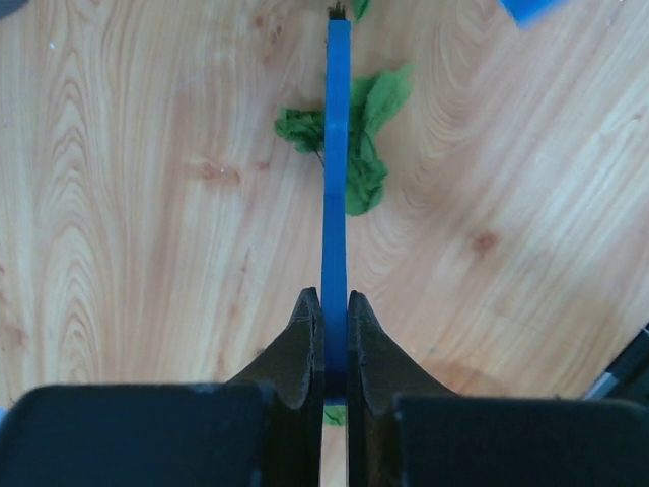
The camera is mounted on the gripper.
From where the picture was taken, the spot at pixel (536, 365) is about 29 cm away.
The depth of the spot at pixel (360, 57) is 23 cm.
The depth at the spot at pixel (497, 194) is 25 cm.
The z-distance from the camera to the spot at pixel (42, 339) is 38 cm.
The real-world distance between the spot at pixel (96, 21) and the spot at pixel (497, 194) is approximately 25 cm.
